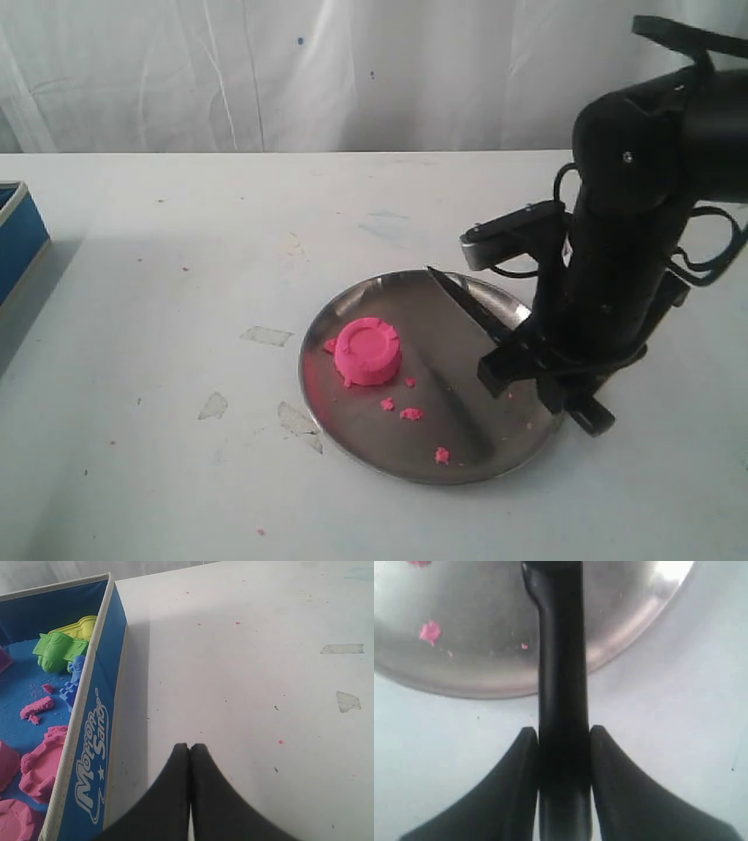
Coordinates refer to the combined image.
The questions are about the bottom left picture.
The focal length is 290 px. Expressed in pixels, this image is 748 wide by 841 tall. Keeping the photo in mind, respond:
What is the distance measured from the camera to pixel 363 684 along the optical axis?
1.071ft

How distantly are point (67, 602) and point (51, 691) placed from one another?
0.154 meters

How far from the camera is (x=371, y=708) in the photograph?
30.1 cm

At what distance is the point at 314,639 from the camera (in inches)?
15.70

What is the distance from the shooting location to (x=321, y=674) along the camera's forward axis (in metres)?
0.347

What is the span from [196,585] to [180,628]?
0.167 metres

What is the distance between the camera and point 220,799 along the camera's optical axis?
0.250 feet

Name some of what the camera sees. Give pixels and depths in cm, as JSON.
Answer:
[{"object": "blue sand box", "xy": [94, 730], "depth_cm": 28.5}]

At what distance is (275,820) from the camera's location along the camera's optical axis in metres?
0.233

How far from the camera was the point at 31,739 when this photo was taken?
340 millimetres

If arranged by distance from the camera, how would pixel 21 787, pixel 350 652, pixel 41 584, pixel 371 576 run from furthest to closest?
pixel 41 584, pixel 371 576, pixel 350 652, pixel 21 787

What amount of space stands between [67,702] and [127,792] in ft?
0.480

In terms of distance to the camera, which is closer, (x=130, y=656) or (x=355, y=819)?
(x=355, y=819)

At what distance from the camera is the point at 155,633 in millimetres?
472

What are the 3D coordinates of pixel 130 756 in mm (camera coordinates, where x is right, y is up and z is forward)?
(-58, -71, 298)

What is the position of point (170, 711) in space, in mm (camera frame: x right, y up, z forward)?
(-19, -28, 336)

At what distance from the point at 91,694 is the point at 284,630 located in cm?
29.2

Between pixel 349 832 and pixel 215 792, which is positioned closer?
pixel 215 792
